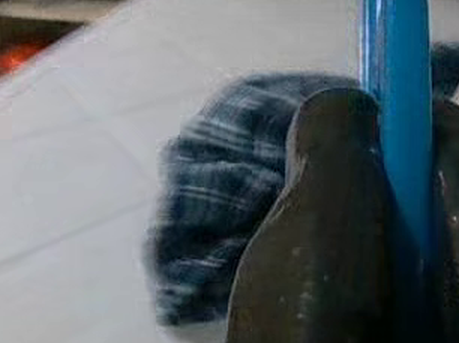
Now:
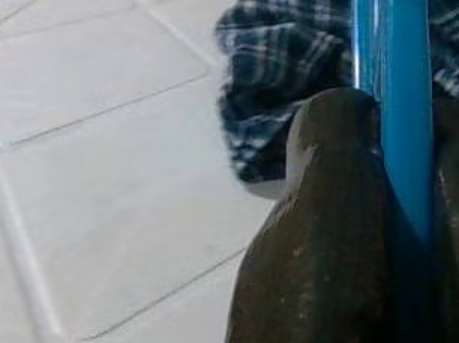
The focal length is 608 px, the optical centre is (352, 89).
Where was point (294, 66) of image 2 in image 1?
[230, 204]
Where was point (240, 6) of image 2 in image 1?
[185, 136]
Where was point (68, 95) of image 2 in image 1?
[11, 225]
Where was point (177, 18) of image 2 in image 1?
[129, 135]
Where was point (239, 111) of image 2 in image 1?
[175, 251]
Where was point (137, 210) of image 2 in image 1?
out of view
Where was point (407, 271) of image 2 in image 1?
on the gripper
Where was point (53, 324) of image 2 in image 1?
out of view
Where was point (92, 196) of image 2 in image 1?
out of view
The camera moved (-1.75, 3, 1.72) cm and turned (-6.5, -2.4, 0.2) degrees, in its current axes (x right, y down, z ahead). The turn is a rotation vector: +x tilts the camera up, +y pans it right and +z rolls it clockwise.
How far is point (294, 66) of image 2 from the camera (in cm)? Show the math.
In image 1: (230, 204)
Lens distortion: small
Corrected for the turn = (230, 204) rotated by (6.5, 2.4, -0.2) degrees = (258, 134)
Parallax in y = 134 − 66 = 68 px
Pixels from centre = 134 − 89 = 45 px
Depth = (focal length × move down − pixels from centre × move ahead) / parallax = (608 × 3 − 45 × 1.72) / 68 = (1824 − 77.4) / 68 = 1746.6 / 68 = 25.7 cm
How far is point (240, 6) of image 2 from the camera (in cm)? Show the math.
In image 1: (185, 136)
Lens distortion: small
Corrected for the turn = (185, 136) rotated by (6.5, 2.4, -0.2) degrees = (213, 67)
Parallax in y = 67 − 6 = 61 px
Pixels from centre = 67 − 89 = -22 px
Depth = (focal length × move down − pixels from centre × move ahead) / parallax = (608 × 3 − (-22) × 1.72) / 61 = (1824 − (-37.84)) / 61 = 1861.84 / 61 = 30.5 cm
